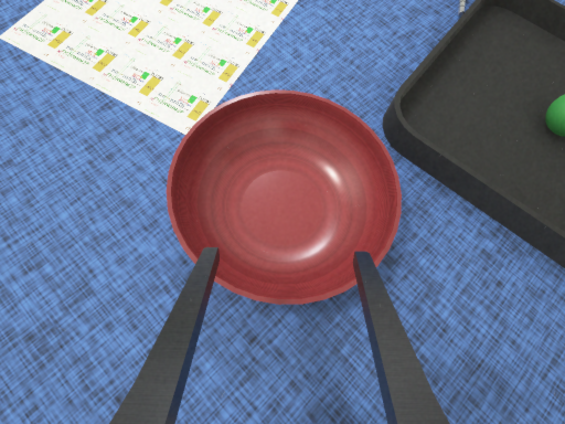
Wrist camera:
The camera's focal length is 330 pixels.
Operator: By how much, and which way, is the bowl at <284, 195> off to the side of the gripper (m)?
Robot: 0.004m left
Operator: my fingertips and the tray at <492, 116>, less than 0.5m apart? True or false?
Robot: true
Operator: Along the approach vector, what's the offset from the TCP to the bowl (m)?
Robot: about 0.120m
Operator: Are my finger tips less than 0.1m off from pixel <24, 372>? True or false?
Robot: false
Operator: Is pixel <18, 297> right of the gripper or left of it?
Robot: left
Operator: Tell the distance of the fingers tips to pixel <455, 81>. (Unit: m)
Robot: about 0.292m
